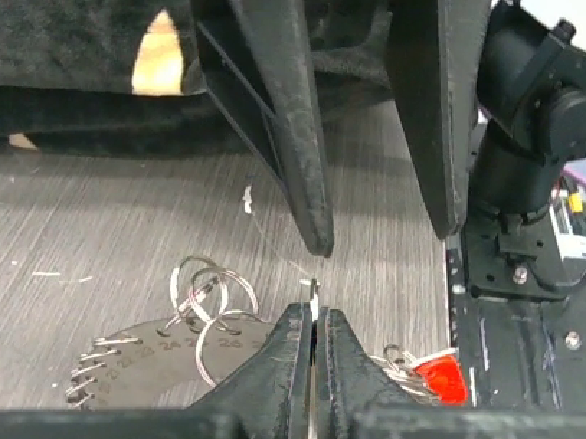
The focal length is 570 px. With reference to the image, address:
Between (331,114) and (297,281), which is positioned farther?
(331,114)

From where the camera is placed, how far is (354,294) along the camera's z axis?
0.374 m

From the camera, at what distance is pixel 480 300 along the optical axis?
0.376 metres

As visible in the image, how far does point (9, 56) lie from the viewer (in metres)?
0.364

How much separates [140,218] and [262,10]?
0.987 feet

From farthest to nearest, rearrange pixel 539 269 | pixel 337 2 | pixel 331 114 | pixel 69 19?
pixel 331 114 > pixel 539 269 > pixel 69 19 > pixel 337 2

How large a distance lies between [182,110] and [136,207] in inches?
3.13

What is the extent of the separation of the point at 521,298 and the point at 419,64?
0.855 feet

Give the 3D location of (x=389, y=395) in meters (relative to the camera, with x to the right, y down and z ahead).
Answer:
(0.015, 0.027, 0.084)

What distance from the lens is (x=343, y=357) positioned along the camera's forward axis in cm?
10.2

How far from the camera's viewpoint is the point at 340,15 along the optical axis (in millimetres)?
191

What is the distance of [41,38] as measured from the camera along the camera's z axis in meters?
0.362

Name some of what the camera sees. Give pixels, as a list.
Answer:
- keyring (110, 366)

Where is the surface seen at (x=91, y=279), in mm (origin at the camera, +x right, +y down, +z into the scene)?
(-131, 40, 373)

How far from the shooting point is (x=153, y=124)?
417 mm

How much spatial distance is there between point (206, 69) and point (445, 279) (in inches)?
10.13

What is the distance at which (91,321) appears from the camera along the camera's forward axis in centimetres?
34.9

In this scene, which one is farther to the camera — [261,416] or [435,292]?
[435,292]
